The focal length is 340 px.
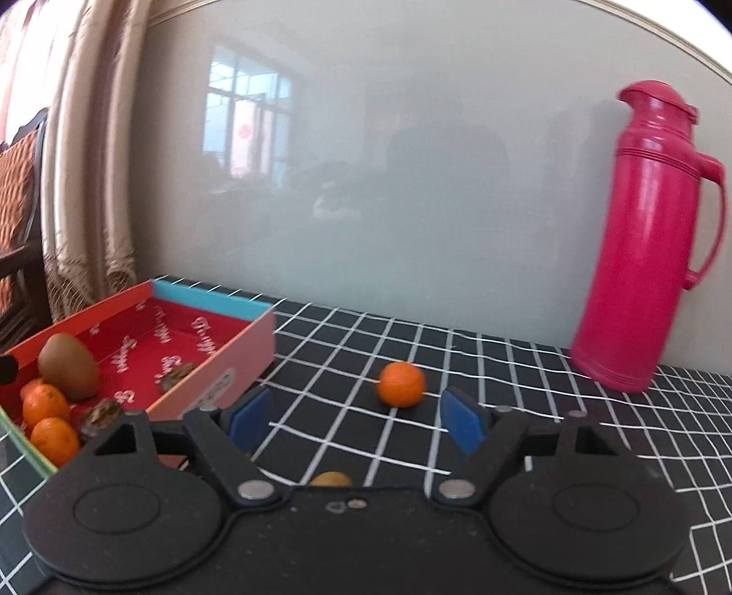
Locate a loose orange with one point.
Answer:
(401,383)

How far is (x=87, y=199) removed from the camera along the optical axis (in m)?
0.449

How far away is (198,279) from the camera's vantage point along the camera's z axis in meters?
0.562

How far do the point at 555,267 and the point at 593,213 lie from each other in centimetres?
9.6

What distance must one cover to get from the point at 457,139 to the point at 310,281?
29.0 cm

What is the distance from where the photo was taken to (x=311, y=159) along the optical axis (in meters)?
0.444

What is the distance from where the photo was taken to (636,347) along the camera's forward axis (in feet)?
0.973

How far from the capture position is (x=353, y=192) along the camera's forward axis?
445 mm

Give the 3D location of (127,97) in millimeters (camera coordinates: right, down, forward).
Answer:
(-410, -382, 409)

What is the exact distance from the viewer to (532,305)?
0.428 metres

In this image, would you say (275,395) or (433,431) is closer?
(433,431)

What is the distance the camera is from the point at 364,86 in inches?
15.36

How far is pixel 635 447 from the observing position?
22.2 cm

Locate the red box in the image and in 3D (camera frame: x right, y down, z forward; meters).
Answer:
[215, 366], at (-0.099, 0.038, 0.220)

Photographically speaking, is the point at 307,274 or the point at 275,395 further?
the point at 307,274

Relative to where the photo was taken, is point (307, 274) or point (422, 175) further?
point (307, 274)

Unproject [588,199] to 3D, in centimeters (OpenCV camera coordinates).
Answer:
(30.6, -15.0, 36.0)

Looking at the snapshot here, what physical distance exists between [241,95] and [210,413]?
0.523 metres

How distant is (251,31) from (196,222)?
0.345 m
